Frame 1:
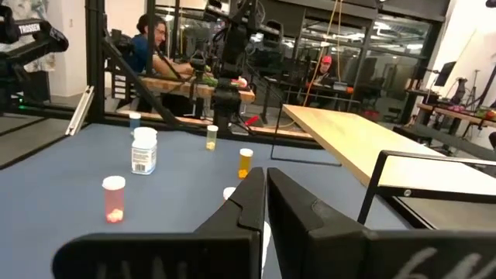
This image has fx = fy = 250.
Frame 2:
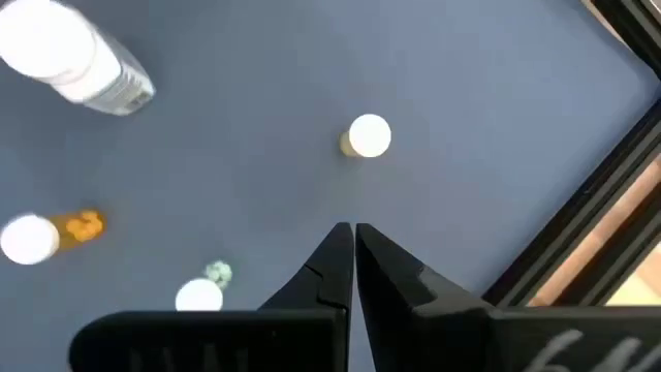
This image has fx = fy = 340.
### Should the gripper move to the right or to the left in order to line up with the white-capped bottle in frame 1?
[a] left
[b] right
[a] left

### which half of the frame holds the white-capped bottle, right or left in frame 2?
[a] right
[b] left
[b] left

